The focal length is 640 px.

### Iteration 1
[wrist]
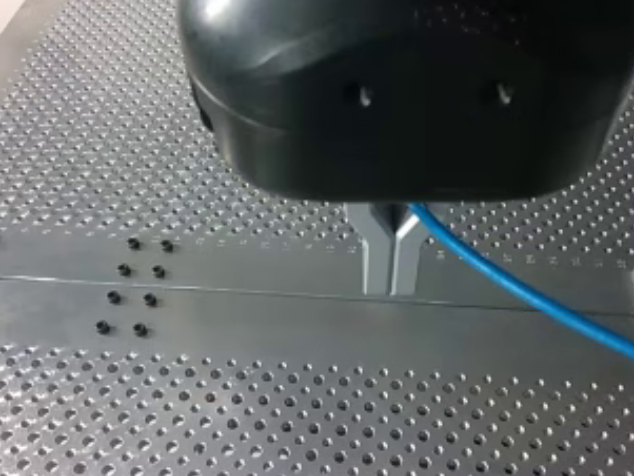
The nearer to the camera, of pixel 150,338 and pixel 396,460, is pixel 396,460.
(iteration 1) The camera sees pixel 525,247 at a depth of 574 mm.
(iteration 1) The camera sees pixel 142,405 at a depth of 478 mm.

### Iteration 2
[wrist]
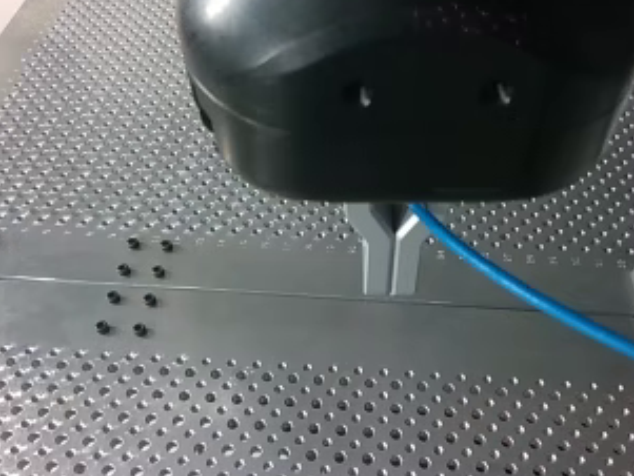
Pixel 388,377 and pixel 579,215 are 257 mm apart.
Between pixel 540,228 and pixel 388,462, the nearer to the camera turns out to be pixel 388,462.
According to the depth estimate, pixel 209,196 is 622 mm from the camera.
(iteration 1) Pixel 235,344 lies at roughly 512 mm from the camera.

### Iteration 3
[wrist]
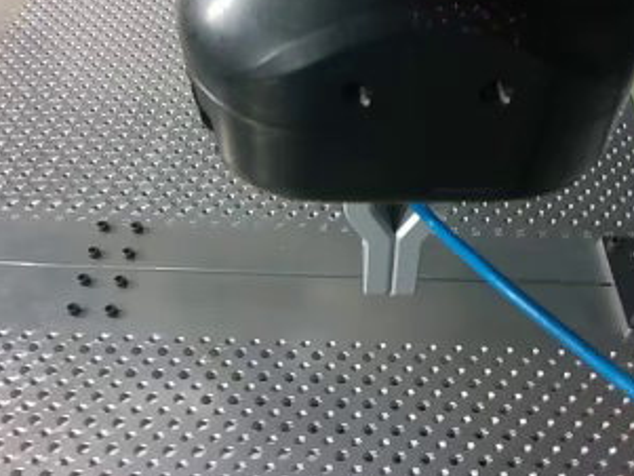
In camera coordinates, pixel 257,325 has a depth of 514 mm.
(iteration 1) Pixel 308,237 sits 587 mm from the camera.

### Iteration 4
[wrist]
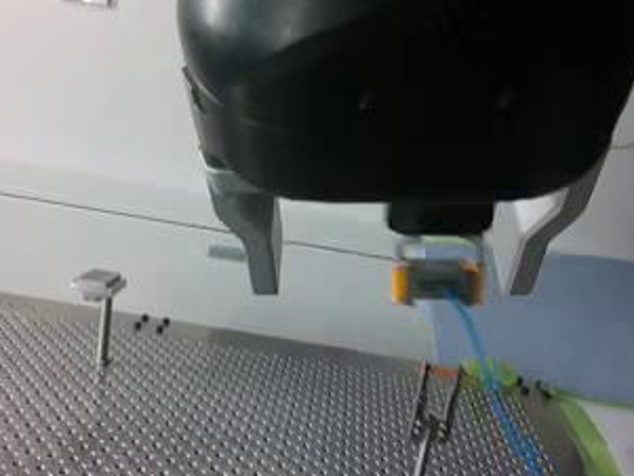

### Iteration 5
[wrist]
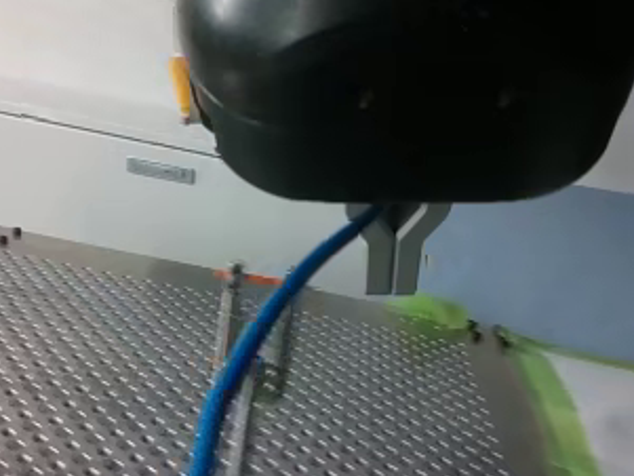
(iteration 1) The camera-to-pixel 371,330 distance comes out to 519 mm.
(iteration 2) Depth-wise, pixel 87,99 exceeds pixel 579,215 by 127 mm.
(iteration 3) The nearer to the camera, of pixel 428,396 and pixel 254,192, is pixel 428,396.
